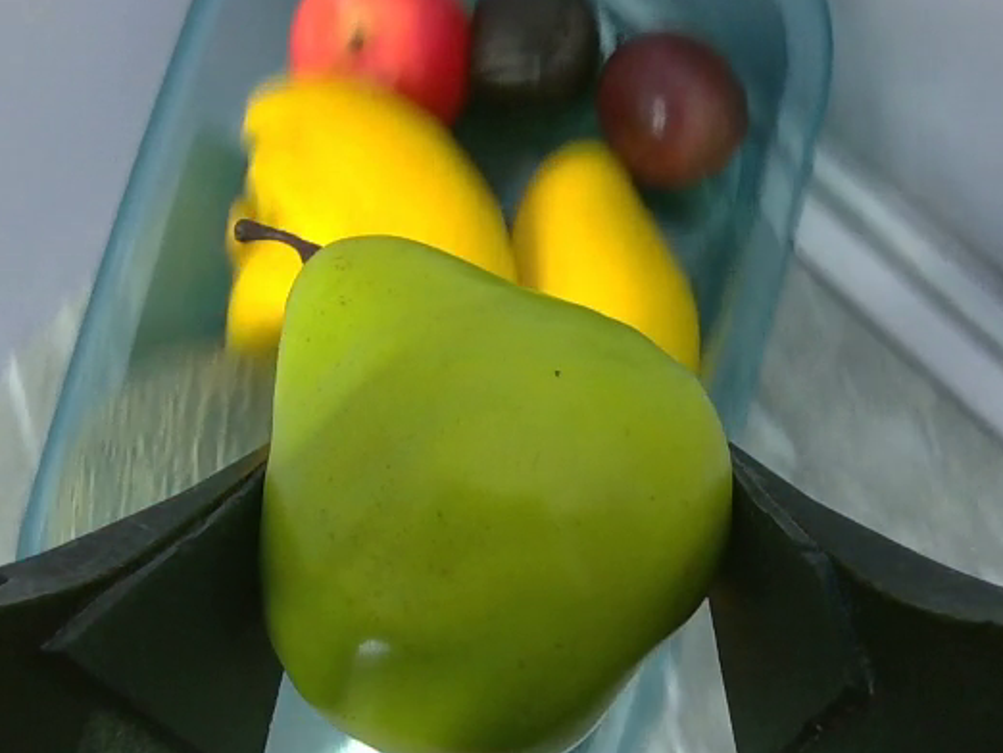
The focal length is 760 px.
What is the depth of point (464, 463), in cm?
9.6
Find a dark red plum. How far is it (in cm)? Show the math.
Pixel: (671, 104)
Endpoints: (636, 36), (706, 177)
Apparent size = sqrt((706 - 636)^2 + (177 - 36)^2) = 157 px
Actual size ≈ 5.9 cm
Depth = focal length * actual size / apparent size = 760 * 5.9 / 157 = 28.6 cm
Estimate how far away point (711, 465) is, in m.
0.11
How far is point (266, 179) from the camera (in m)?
0.27
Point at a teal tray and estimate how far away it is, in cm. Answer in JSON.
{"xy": [804, 73], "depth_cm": 23.8}
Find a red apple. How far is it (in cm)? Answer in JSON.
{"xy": [379, 20], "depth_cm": 28.7}
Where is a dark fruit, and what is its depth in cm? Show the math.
Pixel: (533, 39)
Endpoints: (471, 44), (598, 39)
Apparent size = sqrt((598 - 471)^2 + (44 - 39)^2) = 127 px
Actual size ≈ 5.0 cm
Depth = focal length * actual size / apparent size = 760 * 5.0 / 127 = 29.9 cm
